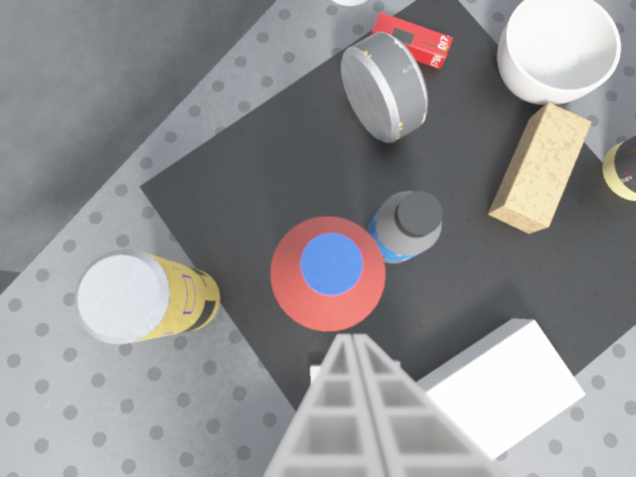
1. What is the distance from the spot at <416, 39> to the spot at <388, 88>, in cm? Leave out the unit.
11.5
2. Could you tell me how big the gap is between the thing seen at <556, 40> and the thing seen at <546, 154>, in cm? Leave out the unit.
0.5
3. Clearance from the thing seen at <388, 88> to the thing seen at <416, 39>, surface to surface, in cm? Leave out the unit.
3.3
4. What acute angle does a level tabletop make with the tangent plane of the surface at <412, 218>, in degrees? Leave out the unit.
0
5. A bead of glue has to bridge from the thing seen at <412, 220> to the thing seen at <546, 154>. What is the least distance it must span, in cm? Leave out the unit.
6.7
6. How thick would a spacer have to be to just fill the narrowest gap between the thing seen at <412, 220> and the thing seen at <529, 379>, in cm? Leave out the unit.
9.2
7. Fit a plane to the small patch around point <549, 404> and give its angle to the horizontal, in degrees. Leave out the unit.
0
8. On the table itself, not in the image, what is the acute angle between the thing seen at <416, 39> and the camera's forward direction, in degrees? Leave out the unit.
73
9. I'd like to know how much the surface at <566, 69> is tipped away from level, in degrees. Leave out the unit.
0
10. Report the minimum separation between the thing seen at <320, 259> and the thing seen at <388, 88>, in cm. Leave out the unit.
9.6
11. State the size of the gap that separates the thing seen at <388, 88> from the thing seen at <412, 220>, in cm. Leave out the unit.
5.3
